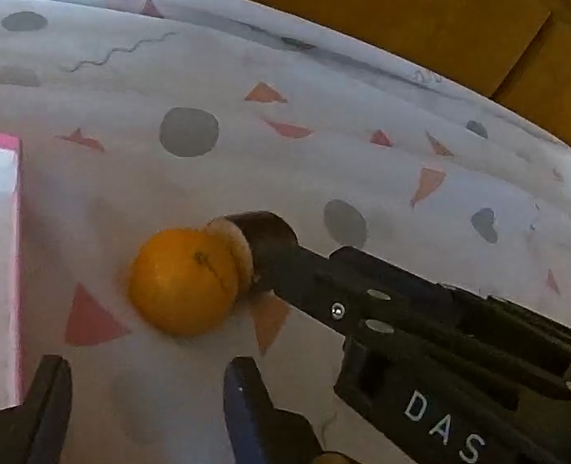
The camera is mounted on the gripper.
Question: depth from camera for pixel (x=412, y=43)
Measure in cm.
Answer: 43 centimetres

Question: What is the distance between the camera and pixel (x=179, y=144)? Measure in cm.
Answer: 24 centimetres

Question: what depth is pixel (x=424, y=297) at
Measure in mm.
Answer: 168 millimetres

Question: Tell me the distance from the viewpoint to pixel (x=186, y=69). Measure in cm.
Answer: 29 centimetres

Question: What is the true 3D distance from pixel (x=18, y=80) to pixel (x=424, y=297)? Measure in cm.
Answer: 22 centimetres

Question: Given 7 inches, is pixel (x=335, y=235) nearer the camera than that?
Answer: no

